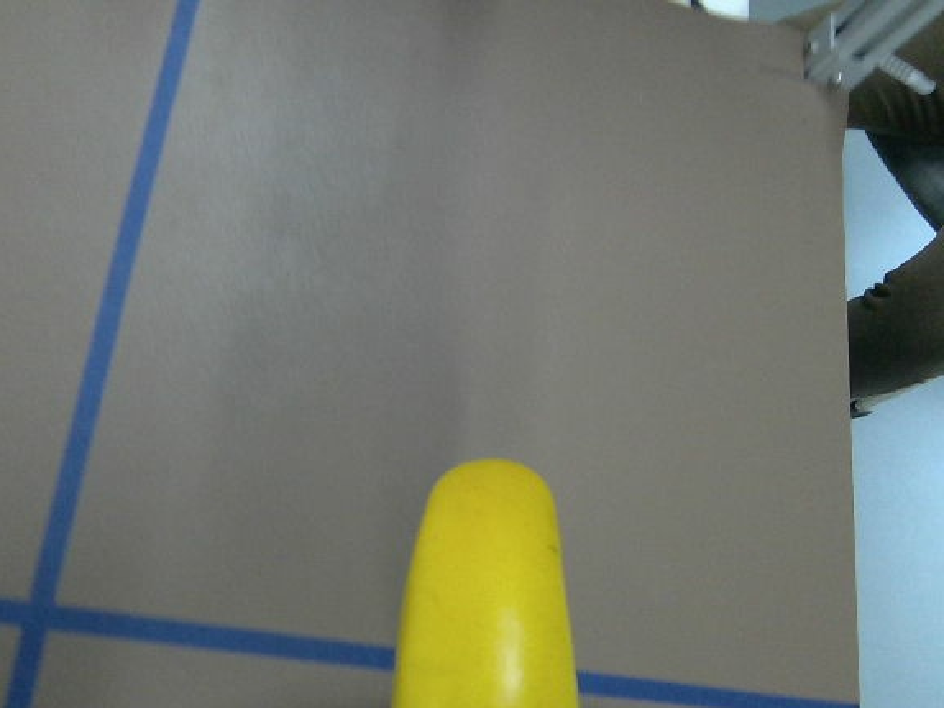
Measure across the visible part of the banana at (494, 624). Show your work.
Real size ≈ 3.5 cm
Edge pixels: (401, 624), (568, 624)
Apparent size = 568 - 401 = 167 px
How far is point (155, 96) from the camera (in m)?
0.387
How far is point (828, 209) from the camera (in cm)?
47.5
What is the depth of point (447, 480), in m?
0.189
